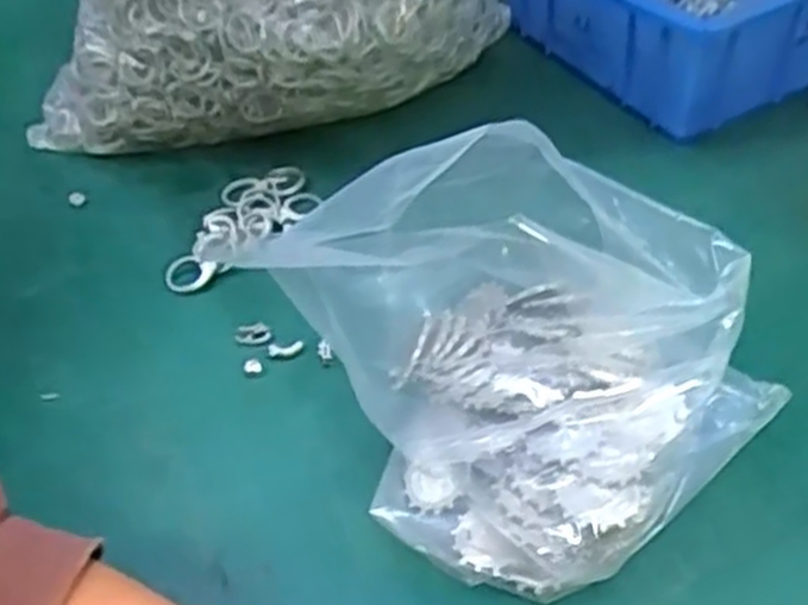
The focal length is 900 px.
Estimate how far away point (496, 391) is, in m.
0.290
